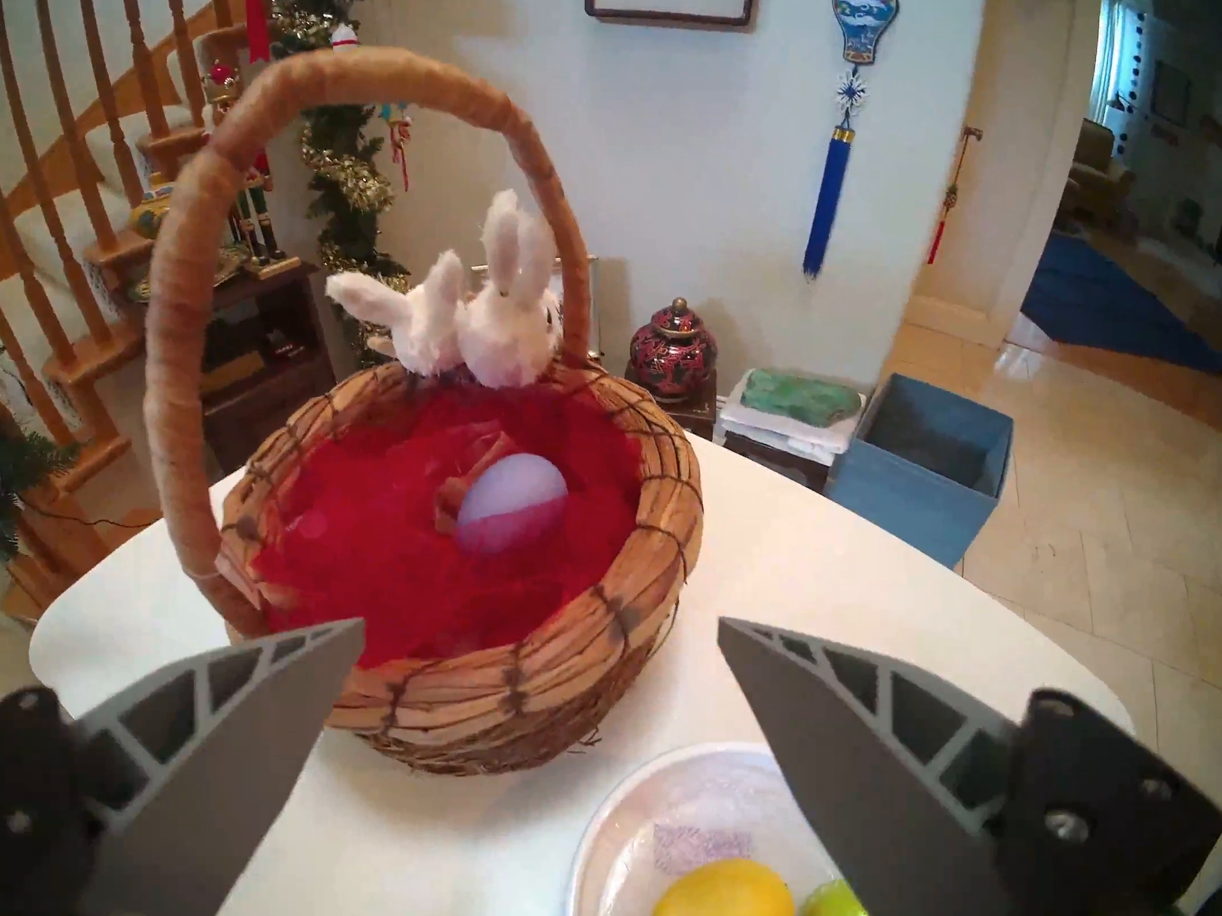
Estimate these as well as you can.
**Question:** Is the lavender easter egg @ x=513, y=503 too wide to go between the gripper's fingers at their full opening of 1.5cm?
[A] Yes [B] No
**Answer:** A

**Question:** Which way does the blue square box @ x=923, y=492 need to move, left or right, to be horizontally centred in the photo?
[A] left [B] right
**Answer:** A

**Question:** Across the image, toward the blue square box @ x=923, y=492, which way does the yellow egg @ x=726, y=915 need to go? Left or right?
[A] right [B] left
**Answer:** A

**Question:** Relative to the yellow egg @ x=726, y=915, where is the lavender easter egg @ x=513, y=503 along the camera's left/right, up/down and forward/back axes?
[A] right by 8cm, then up by 15cm, then forward by 5cm [B] left by 8cm, then up by 15cm, then forward by 5cm [C] right by 8cm, then down by 15cm, then forward by 5cm [D] left by 8cm, then down by 15cm, then forward by 5cm
**Answer:** B

**Question:** Toward the yellow egg @ x=726, y=915: does the blue square box @ x=923, y=492 go closer to the camera or farther from the camera?
[A] closer [B] farther
**Answer:** A

**Question:** To get to the yellow egg @ x=726, y=915, what vertical direction in the photo does the blue square box @ x=923, y=492 need to move in?
[A] down [B] up
**Answer:** A

